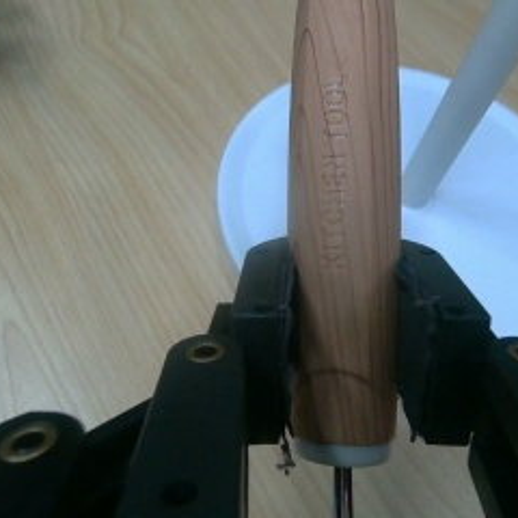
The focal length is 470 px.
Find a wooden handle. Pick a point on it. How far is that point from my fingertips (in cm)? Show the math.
Where the fingertips would meet: at (329, 285), depth ≈ 11.2 cm
Wooden handle: at (346, 195), depth ≈ 9.3 cm
Ahead = object depth - fingertip depth = 9.3 - 11.2 = -1.9 cm
Right of the fingertips ≈ 0.2 cm
Down from the fingertips ≈ -1.9 cm
Total distance = √(ahead² + right² + down²) = √((-1.9)² + 0.2² + (-1.9)²) = 2.7 cm
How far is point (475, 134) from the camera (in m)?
0.283
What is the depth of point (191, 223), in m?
0.247
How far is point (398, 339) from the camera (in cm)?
9.4
